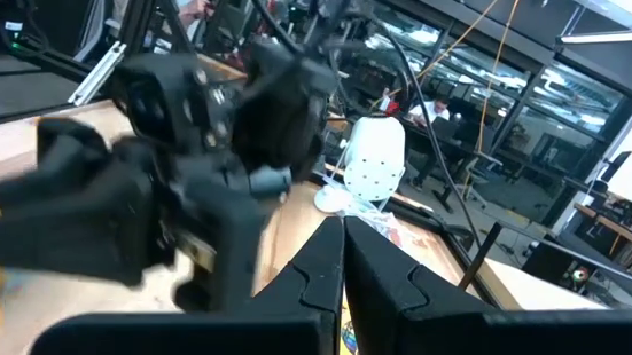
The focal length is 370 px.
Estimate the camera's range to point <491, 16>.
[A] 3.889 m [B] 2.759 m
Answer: [A]
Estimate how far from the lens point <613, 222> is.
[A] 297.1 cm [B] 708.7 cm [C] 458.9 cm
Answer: [A]
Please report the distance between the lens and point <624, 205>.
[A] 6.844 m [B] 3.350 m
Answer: [B]
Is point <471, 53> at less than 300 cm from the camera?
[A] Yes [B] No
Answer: [B]
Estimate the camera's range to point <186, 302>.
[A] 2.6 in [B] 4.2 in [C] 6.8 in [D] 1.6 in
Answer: [C]
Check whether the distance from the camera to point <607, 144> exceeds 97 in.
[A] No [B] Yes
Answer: [B]
